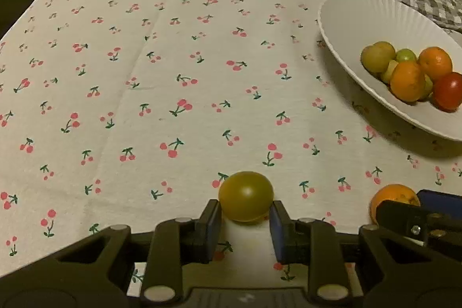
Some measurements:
Edge to edge, the yellow-green tomato near (246, 196) spans 0.03m.
Ranking the cherry-print cloth near (131, 89) and the yellow-green tomato near (246, 196) by depth, the farther comes out as the cherry-print cloth.
The distance from the camera to the white ribbed plate near (344, 30) is 0.27m.
